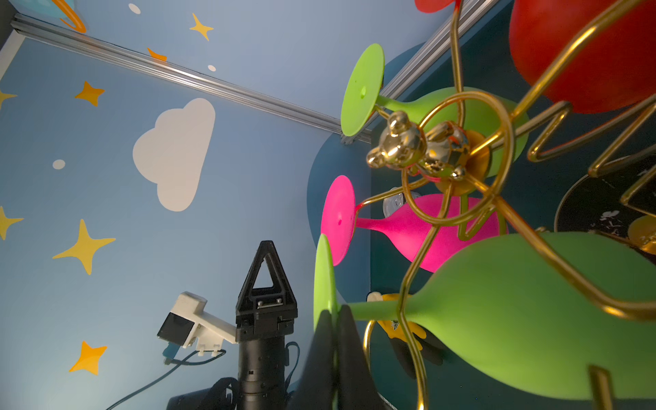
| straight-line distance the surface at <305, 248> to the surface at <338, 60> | 48.9 centimeters |
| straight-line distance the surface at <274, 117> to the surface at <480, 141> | 70.9 centimeters |
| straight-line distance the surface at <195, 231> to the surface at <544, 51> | 68.1 centimeters |
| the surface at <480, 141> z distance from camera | 11.6 centimeters |
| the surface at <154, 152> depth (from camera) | 59.6 centimeters |
